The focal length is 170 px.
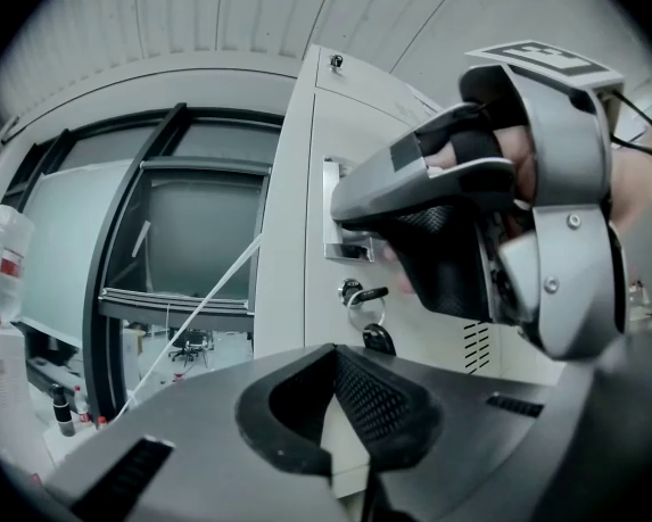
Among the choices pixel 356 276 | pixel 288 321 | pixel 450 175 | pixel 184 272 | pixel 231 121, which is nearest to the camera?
pixel 450 175

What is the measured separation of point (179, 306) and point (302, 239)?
2.688 ft

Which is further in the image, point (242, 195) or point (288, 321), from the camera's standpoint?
point (242, 195)

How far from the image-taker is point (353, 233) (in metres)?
0.141

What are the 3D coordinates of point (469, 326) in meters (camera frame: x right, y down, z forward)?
(0.164, 0.076, 0.155)

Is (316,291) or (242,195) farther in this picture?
(242,195)

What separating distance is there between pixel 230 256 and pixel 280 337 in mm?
857

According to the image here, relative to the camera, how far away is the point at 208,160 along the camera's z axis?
81.8 centimetres

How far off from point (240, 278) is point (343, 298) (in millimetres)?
745

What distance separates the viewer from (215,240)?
2.663 ft

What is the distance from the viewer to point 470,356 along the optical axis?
0.145 meters

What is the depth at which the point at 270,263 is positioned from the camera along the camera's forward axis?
0.351ft

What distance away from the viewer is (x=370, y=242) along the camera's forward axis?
14.4 cm

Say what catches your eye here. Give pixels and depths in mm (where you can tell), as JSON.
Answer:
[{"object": "dark-framed glass partition", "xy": [182, 233]}, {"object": "key", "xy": [364, 296], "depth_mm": 119}]

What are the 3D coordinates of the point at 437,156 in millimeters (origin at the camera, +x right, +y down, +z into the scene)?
(61, -58, 76)

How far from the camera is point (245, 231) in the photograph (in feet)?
2.858

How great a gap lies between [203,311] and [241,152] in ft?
3.543

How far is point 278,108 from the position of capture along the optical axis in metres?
1.095
